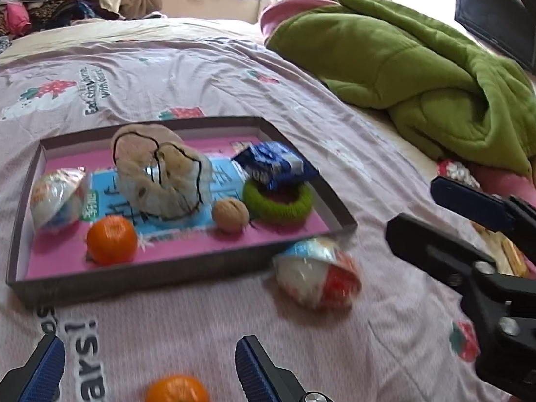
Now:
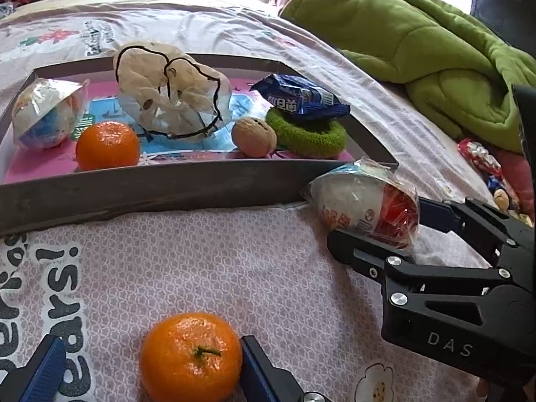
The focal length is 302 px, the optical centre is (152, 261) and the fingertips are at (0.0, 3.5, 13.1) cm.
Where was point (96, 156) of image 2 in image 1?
[105, 252]
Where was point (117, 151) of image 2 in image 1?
[121, 248]
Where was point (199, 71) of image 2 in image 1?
[184, 154]
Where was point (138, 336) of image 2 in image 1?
[141, 388]
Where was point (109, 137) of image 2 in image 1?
[113, 233]
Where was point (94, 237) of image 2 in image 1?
[107, 312]
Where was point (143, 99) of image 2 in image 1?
[137, 188]
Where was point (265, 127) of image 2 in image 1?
[239, 208]
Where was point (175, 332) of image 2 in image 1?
[165, 390]
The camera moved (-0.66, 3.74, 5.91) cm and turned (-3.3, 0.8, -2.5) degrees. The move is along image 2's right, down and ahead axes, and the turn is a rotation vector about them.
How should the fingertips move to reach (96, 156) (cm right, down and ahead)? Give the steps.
In image 1: (105, 252)
Lens distortion: too large to triangulate
Estimated depth ≈ 16.6 cm
Right of the camera ≈ -3.3 cm
Down from the camera ≈ -6.1 cm
Offset = (right, down, depth) − fingertips = (-3.3, -6.1, 16.6) − (0.0, 3.5, 13.1) = (-3.3, -9.6, 3.5) cm
Between the fingers? no
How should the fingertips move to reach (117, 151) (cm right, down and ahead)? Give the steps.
In image 1: (121, 248)
Lens distortion: small
With the camera's turn undone = (121, 248) rotated by (3.3, -0.8, 2.5) degrees = (118, 229)
Shift in y = 229 − 151 = 78 px
Pixels from centre = 229 − 261 = -32 px
Depth = (focal length × move down − pixels from centre × move ahead) ÷ shift = (302 × 3.74 − (-32) × 5.91) ÷ 78 = (1129.48 − (-189.12)) ÷ 78 = 1318.6 ÷ 78 = 16.9 cm
Right of the camera ≈ -2.1 cm
Down from the camera ≈ -6.5 cm
Offset = (right, down, depth) − fingertips = (-2.1, -6.5, 16.9) − (0.0, 3.5, 13.1) = (-2.1, -10.0, 3.8) cm
Between the fingers? no
